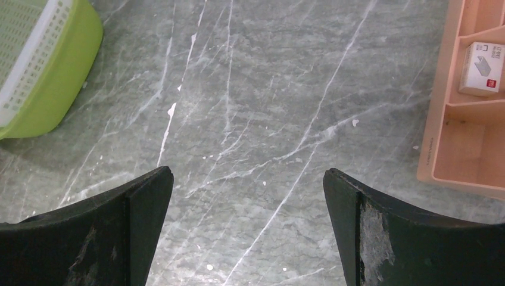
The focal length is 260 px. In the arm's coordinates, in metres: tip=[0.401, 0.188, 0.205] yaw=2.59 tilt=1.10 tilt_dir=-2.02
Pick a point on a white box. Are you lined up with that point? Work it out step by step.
White box: at (482, 59)
Where the gripper would land if it went straight down: (284, 188)
Offset right in the picture ≈ 0.222 m
Offset up in the picture ≈ 0.130 m
Picture right, in the arm's axes = (cos(yaw), sin(yaw)) = (cos(2.59), sin(2.59)) = (-0.852, 0.524)
Picture up, in the arm's axes = (-sin(yaw), cos(yaw)) = (-0.524, -0.852)
Move = offset right × picture right + offset up × picture up = 0.222 × (-0.852, 0.524) + 0.130 × (-0.524, -0.852) = (-0.257, 0.006) m
Goal = tip + move = (0.401, 0.188) + (-0.257, 0.006) = (0.144, 0.194) m
Distance to move = √((-0.257)² + 0.006²) = 0.257 m
Lined up (within 0.02 m)? 0.257 ≥ 0.02, so no
